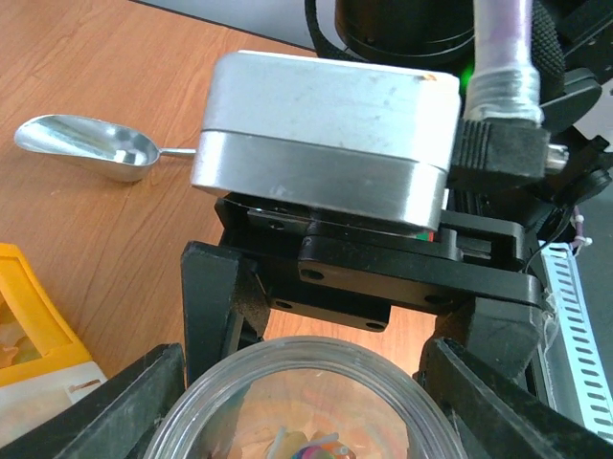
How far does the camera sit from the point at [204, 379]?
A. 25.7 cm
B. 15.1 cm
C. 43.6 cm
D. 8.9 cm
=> D
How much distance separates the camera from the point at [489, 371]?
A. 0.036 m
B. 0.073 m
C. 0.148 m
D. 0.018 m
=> B
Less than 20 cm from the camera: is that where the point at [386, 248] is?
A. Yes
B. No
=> A
